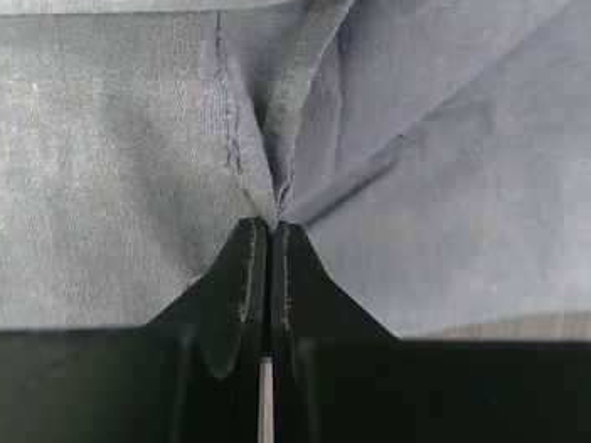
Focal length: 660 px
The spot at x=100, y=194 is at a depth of 178 mm.
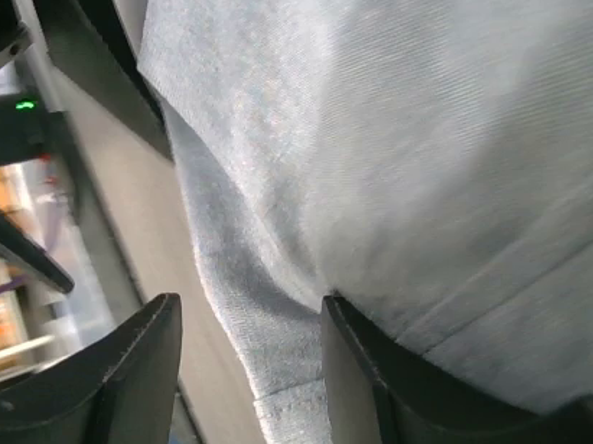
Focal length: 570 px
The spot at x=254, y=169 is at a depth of 156 mm.
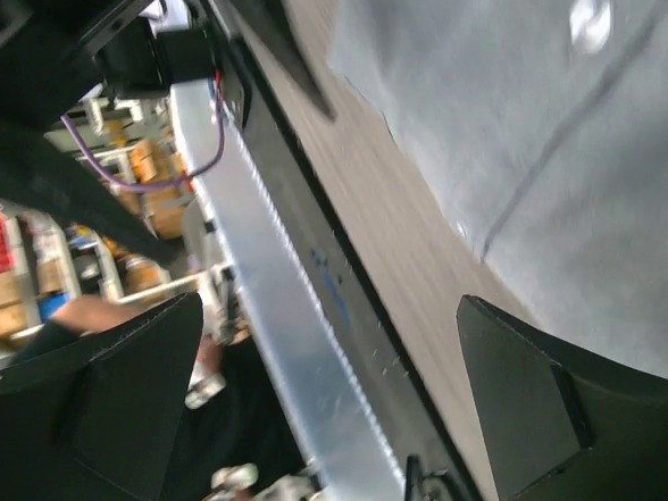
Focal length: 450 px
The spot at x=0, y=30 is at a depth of 145 mm.
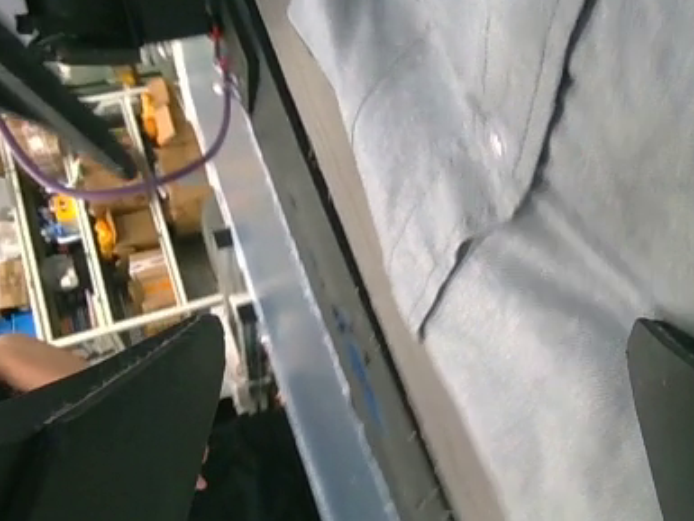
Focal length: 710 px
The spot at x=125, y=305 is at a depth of 3918 mm.
